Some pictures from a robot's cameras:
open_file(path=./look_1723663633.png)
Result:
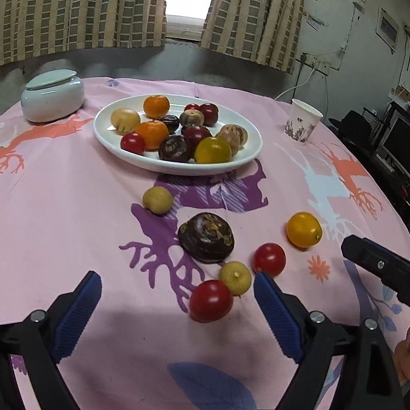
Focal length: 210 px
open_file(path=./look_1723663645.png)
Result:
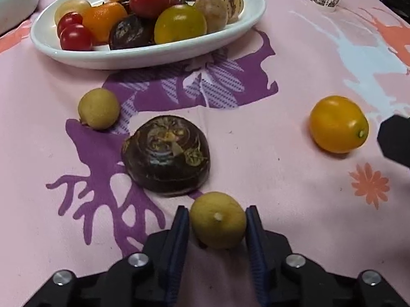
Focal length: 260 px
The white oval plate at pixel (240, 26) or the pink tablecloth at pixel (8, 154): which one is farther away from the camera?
the white oval plate
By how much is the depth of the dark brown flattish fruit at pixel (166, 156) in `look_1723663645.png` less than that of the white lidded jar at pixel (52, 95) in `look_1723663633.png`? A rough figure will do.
17 centimetres
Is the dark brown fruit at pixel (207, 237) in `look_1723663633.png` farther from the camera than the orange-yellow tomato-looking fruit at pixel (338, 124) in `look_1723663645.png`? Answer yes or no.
yes
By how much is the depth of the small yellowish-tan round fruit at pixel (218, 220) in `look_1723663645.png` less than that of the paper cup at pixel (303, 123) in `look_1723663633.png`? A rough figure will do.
23 centimetres
